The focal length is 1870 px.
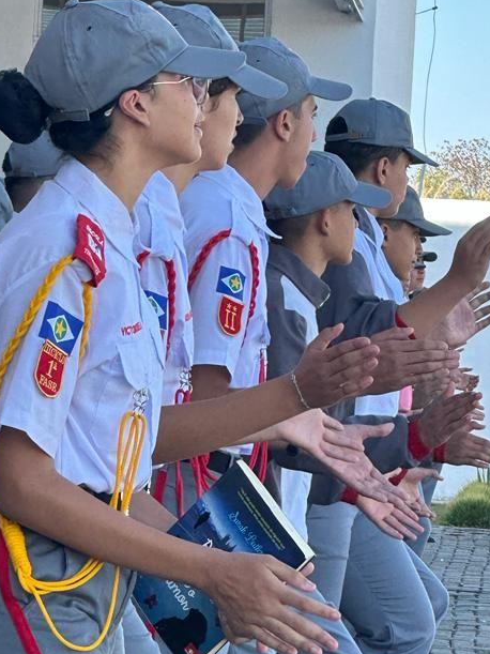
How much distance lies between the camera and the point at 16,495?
3.17 m

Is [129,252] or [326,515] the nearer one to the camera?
[129,252]

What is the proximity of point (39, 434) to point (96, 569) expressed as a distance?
276 millimetres

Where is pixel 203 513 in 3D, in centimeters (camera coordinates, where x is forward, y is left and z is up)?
(375, 8, -37)

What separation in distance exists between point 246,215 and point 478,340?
17028mm

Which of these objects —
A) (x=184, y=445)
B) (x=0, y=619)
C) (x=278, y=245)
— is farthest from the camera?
(x=278, y=245)

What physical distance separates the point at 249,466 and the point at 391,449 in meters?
1.42

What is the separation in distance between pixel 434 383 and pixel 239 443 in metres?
2.08

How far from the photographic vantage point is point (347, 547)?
5.55 metres

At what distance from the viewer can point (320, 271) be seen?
217 inches

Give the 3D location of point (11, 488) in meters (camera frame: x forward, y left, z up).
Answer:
(3.18, 0.40, -0.28)

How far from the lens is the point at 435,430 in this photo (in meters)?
5.86

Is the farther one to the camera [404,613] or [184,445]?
[404,613]

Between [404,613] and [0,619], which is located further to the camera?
[404,613]

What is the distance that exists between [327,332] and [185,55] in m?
0.62

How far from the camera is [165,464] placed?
411cm

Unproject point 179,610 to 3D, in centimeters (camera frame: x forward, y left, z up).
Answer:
(377, 13, -57)

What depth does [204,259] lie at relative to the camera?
4.53m

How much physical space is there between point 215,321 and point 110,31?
103 cm

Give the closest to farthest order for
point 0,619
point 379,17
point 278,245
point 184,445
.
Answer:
1. point 0,619
2. point 184,445
3. point 278,245
4. point 379,17

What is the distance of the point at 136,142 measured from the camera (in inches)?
143

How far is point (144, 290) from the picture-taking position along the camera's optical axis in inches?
164

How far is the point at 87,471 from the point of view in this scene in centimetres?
331
